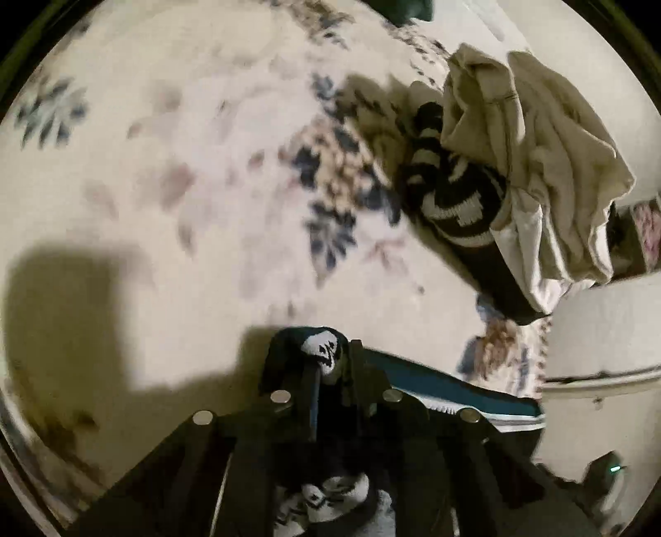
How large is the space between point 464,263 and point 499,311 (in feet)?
0.341

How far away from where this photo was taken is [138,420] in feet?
0.253

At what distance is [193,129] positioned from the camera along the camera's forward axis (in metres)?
0.112

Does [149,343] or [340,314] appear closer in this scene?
[149,343]

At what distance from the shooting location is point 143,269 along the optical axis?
0.303 feet

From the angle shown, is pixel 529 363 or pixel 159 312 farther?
pixel 529 363

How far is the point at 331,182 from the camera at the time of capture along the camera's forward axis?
15.9 cm

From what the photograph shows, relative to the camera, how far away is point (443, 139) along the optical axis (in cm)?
17.1

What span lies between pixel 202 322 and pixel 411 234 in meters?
0.166

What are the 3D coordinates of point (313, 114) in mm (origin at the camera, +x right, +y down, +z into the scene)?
(-13, -125, 162)

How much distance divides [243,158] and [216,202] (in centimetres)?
3.3

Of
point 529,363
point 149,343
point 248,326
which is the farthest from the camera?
point 529,363

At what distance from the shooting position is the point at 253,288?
0.121m

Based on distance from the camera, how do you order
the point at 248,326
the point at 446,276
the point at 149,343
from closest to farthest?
the point at 149,343
the point at 248,326
the point at 446,276

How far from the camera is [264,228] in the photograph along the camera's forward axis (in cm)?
12.9

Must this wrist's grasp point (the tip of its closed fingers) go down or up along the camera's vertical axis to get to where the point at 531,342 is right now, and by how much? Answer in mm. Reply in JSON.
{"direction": "down", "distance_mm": 84}

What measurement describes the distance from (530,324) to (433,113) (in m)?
0.401

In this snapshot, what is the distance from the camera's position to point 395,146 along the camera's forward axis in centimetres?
21.2

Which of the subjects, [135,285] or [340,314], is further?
[340,314]

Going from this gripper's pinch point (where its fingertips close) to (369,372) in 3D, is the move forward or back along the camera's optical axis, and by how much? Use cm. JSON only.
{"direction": "back", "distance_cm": 3.7}

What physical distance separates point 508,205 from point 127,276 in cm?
25.1

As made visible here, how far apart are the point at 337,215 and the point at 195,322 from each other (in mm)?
105

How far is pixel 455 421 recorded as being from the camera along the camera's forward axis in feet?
0.211

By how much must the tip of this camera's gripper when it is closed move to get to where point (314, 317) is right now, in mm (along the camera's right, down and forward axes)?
(-9, -15, 7)

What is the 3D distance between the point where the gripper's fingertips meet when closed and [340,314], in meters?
0.023

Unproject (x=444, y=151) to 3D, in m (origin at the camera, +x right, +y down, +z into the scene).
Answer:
(0.103, -0.116, 0.191)

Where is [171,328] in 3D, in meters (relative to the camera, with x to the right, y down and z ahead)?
(-0.072, 0.022, 0.096)
